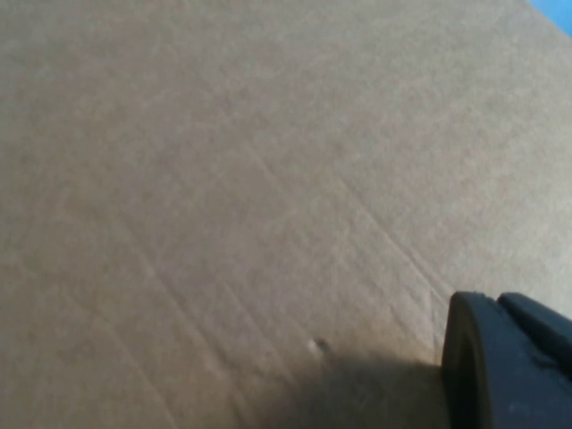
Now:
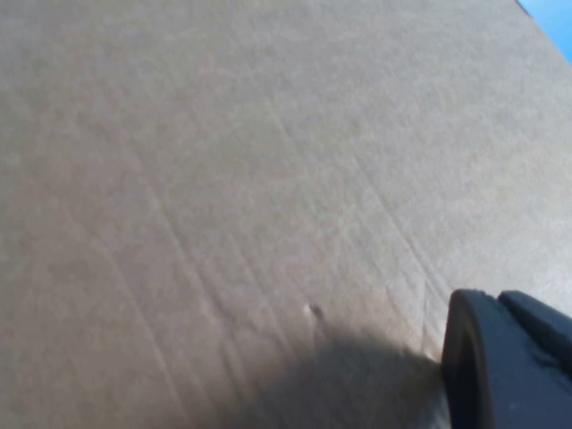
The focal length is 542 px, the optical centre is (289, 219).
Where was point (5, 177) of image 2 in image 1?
[8, 275]
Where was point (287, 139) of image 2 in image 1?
[271, 178]
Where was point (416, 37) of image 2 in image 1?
[390, 43]
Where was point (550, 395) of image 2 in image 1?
on the gripper
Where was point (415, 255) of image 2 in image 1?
[416, 267]
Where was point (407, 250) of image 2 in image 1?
[408, 264]
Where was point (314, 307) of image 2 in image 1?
[318, 341]
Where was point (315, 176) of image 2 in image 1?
[303, 209]
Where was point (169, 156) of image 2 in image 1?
[158, 221]
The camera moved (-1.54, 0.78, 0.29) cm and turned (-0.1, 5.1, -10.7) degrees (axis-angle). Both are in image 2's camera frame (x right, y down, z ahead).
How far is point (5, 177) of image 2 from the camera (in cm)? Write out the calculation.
In image 1: (8, 275)
Lens distortion: small
Without the rotation = (8, 275) rotated by (0.1, -5.1, 10.7) degrees = (-62, 216)
Parallax in x = -62 - 5 = -67 px
Pixels from centre = -62 - 289 = -351 px
Depth = (focal length * move right - pixels from centre * move ahead) / parallax = (542 * (-1.54) - (-351) * 0.29) / (-67) = (-834.68 - (-101.79)) / (-67) = -732.89 / (-67) = 10.9 cm
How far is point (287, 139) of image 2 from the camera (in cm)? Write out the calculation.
In image 1: (271, 178)
Lens distortion: small
Without the rotation = (271, 178) rotated by (0.1, -5.1, 10.7) degrees = (231, 170)
Parallax in x = 231 - 287 = -56 px
Pixels from centre = 231 - 289 = -58 px
Depth = (focal length * move right - pixels from centre * move ahead) / parallax = (542 * (-1.54) - (-58) * 0.29) / (-56) = (-834.68 - (-16.82)) / (-56) = -817.86 / (-56) = 14.6 cm
